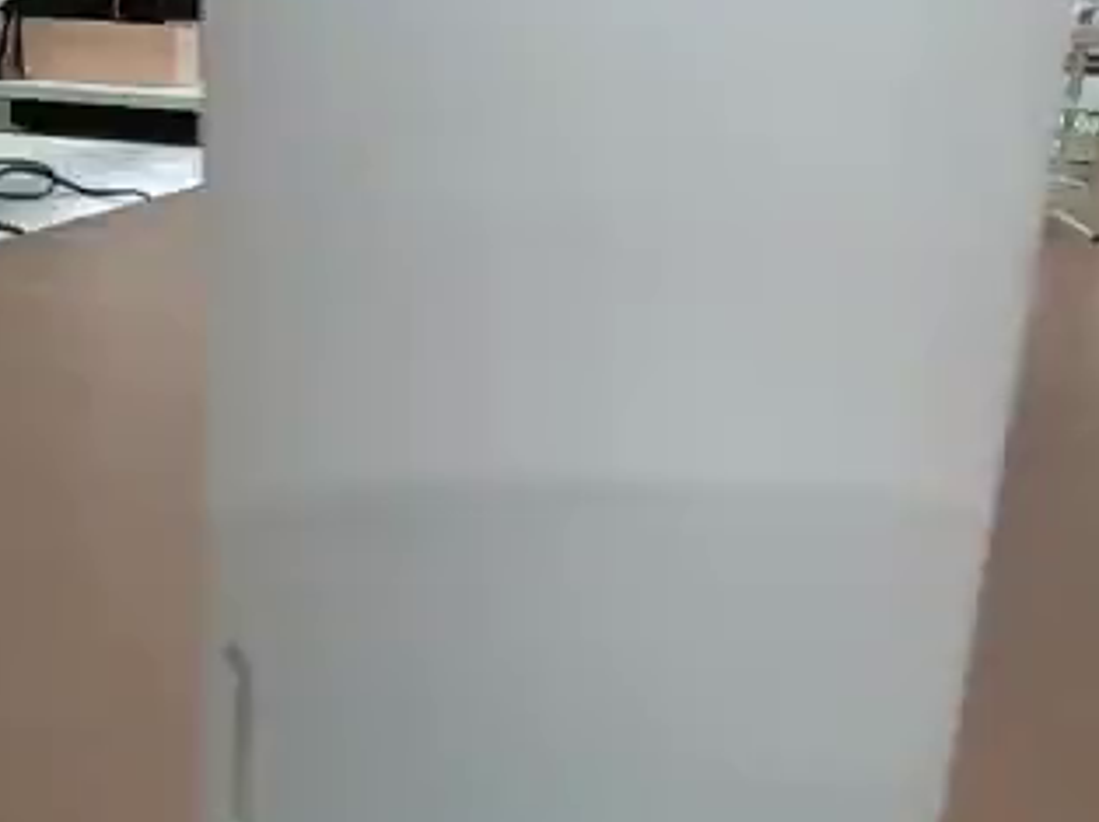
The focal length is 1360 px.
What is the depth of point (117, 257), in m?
0.729
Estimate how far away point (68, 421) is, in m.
0.440
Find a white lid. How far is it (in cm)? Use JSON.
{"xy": [603, 278], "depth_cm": 8.1}
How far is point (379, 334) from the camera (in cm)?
8.4
